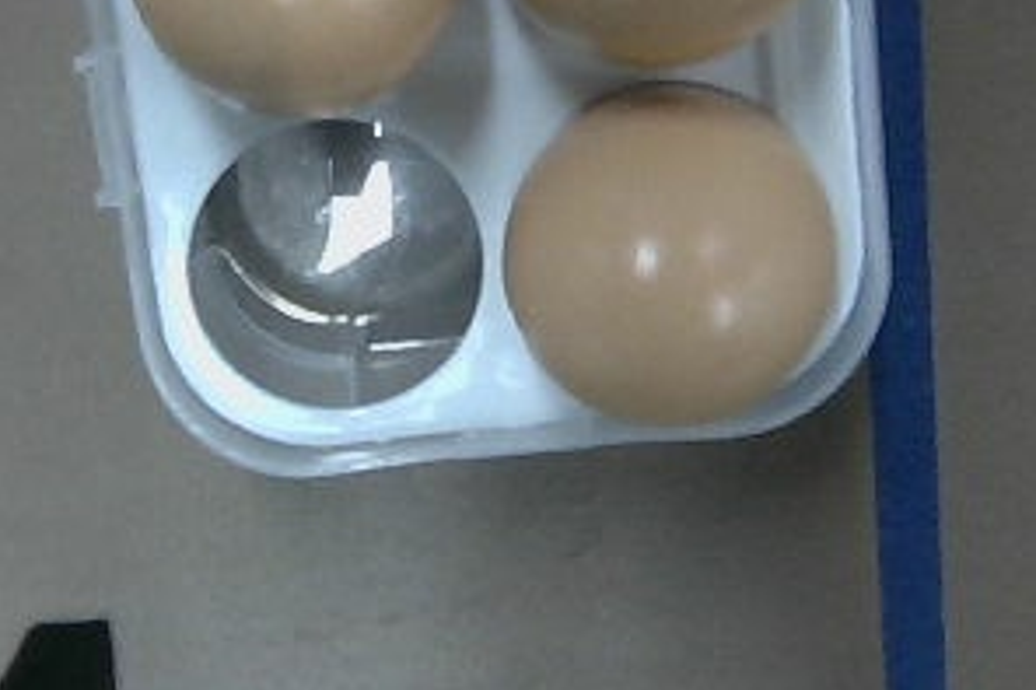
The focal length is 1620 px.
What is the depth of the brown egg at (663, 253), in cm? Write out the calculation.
Actual size: about 4.1 cm
Endpoints: (505, 253), (834, 253)
Size in the image = 834 - 505 = 329 px
Depth = focal length * actual size / size in the image = 1620 * 4.1 / 329 = 20.2 cm
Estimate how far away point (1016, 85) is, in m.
0.25
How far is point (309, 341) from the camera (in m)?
0.23
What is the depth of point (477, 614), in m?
0.27
